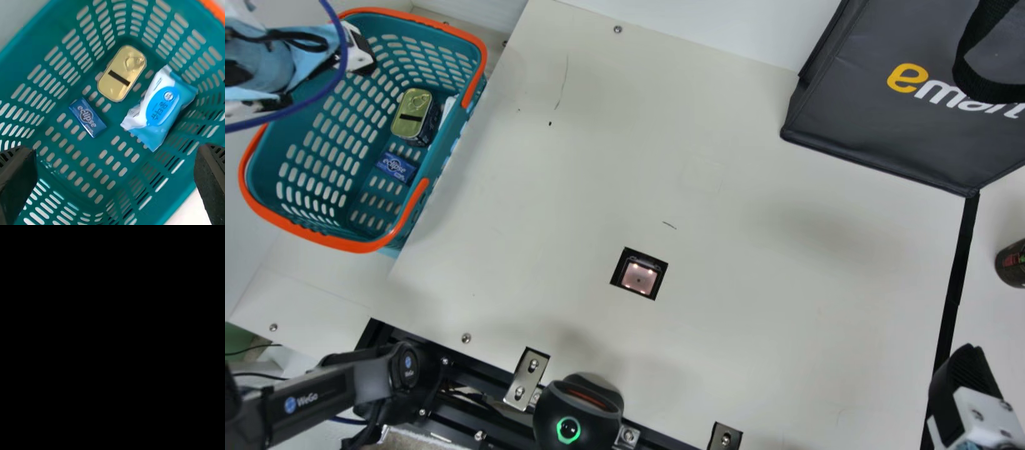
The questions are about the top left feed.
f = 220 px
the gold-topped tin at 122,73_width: 59 millimetres.
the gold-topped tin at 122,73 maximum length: 103 millimetres.
